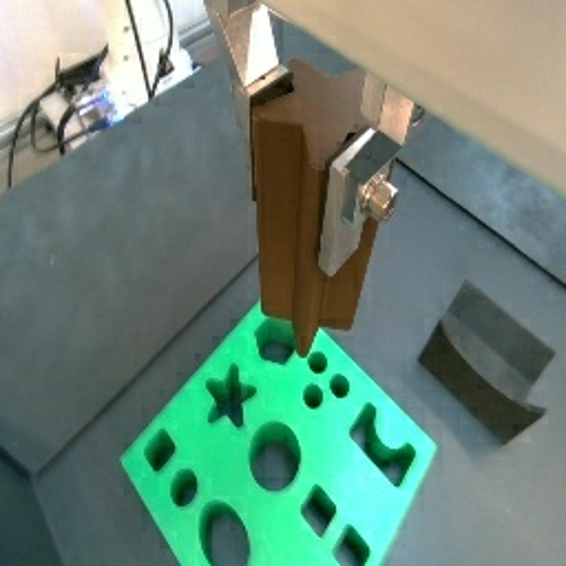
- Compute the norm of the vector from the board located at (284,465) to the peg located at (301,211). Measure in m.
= 0.307
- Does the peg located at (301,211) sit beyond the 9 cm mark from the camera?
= yep
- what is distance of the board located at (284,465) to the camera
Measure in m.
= 0.386
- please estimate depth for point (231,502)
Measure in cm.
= 33.3
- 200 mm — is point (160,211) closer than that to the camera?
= nope
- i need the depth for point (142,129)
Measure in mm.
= 427
